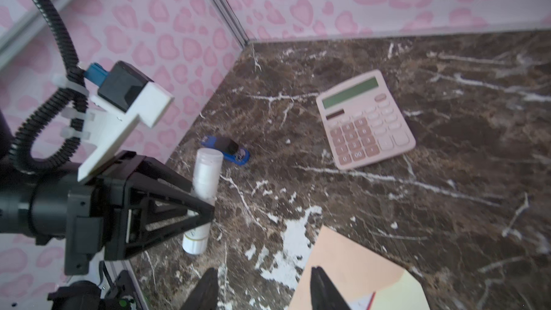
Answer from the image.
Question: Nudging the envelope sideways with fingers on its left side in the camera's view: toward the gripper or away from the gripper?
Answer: Away from the gripper

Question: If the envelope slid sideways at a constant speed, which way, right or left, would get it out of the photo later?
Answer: Left

